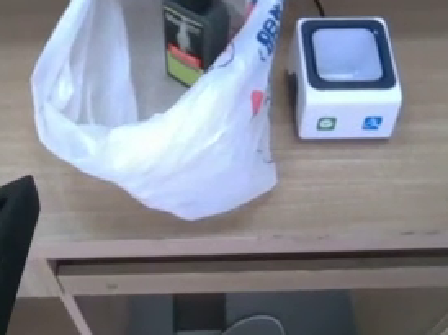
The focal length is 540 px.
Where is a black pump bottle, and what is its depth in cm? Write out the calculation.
Position in the image: (193, 22)
Edge pixels: (162, 21), (229, 21)
Size in pixels = 229 - 162 = 67 px
Physical size ≈ 6.8 cm
Distance = focal length · physical size / size in pixels = 540 · 6.8 / 67 = 54.8 cm
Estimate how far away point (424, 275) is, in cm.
57.6
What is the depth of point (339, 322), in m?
1.20
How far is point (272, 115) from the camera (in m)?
0.56
